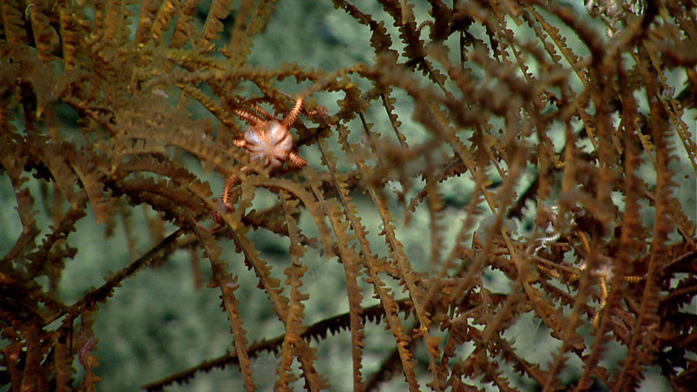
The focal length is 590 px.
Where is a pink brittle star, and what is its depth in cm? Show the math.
Location: (263, 146)
Edges: (213, 230), (300, 98)
Span in pixels = sqrt((300 - 213)^2 + (230 - 98)^2) = 158 px
True span ≈ 5.5 cm
Distance from the camera = focal length * true span / span in pixels = 590 * 5.5 / 158 = 20.5 cm
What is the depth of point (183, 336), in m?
0.28
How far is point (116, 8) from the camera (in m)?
0.20
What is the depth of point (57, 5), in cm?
20.0
